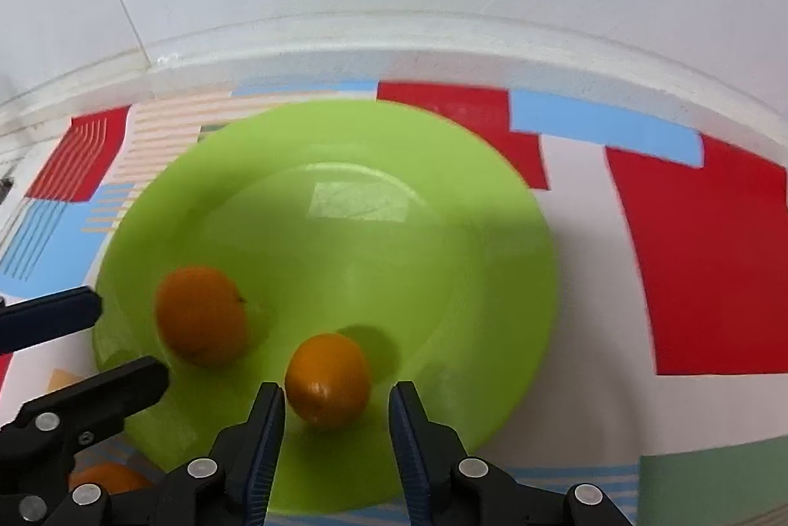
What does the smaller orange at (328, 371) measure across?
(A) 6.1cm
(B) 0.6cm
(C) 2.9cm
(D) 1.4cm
C
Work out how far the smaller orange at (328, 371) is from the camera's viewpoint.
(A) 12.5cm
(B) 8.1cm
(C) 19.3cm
A
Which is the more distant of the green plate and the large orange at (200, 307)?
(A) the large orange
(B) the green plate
B
